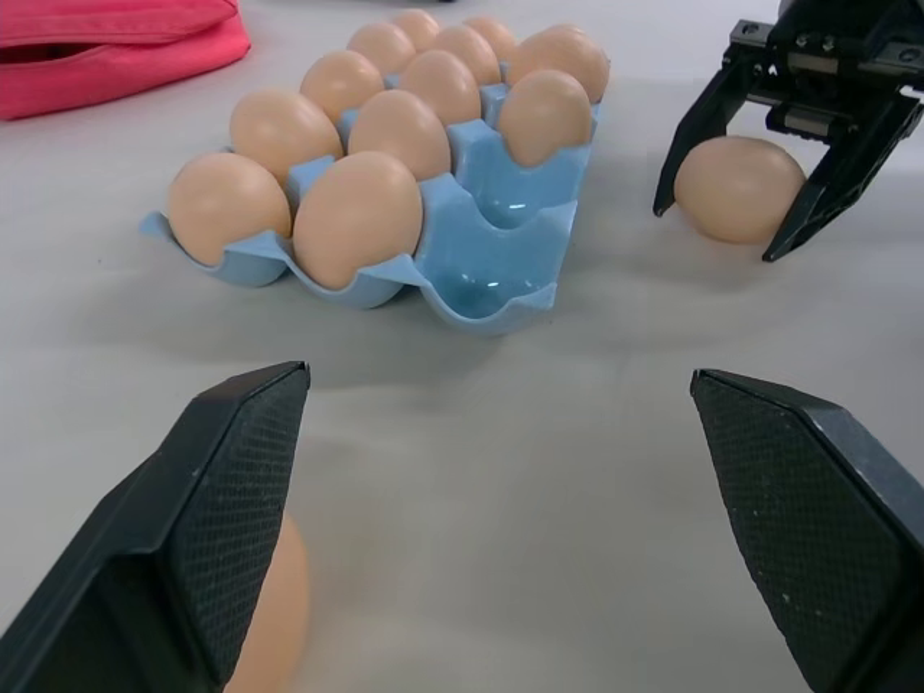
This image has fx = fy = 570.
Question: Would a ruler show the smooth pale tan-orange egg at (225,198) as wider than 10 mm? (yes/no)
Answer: Yes

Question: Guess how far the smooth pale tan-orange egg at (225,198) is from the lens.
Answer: Roughly 174 mm

